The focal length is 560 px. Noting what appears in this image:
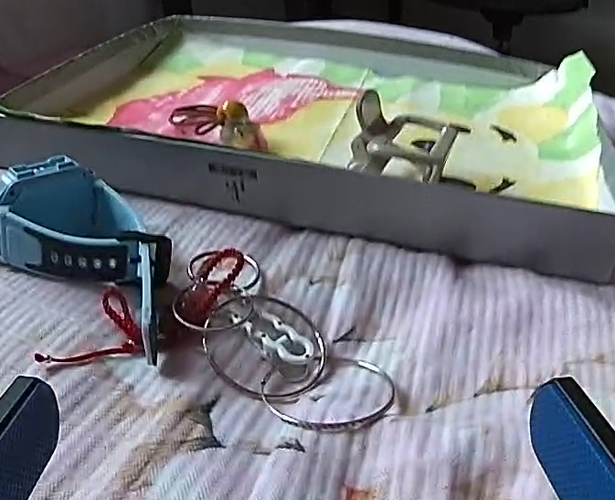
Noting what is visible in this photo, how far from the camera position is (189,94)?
389 millimetres

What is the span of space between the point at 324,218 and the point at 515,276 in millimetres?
87

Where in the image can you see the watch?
[66, 227]

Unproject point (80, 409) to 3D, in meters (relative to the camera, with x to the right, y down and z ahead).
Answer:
(-0.066, 0.048, 0.152)

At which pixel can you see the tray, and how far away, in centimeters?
(303,199), 24.5 centimeters

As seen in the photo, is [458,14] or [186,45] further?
[458,14]

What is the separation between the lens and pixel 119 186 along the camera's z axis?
0.272 meters

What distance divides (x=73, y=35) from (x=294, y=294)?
0.952 m

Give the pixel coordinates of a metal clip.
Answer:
(404, 144)

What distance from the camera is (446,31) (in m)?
2.057

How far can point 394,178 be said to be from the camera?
22.7cm

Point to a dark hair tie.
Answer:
(207,119)

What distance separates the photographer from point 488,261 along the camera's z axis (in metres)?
0.239

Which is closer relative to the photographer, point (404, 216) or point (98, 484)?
point (98, 484)

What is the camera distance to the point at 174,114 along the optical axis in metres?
0.346

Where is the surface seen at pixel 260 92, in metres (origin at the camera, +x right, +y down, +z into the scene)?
(-0.033, -0.113, 0.392)

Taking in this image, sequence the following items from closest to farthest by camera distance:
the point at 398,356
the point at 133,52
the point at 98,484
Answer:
the point at 98,484 < the point at 398,356 < the point at 133,52

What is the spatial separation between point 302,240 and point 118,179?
0.325ft

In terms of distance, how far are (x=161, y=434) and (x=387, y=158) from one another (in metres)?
0.162

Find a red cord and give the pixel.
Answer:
[121,316]

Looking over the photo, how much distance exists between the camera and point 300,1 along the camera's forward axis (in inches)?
41.75

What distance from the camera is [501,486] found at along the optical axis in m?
0.143
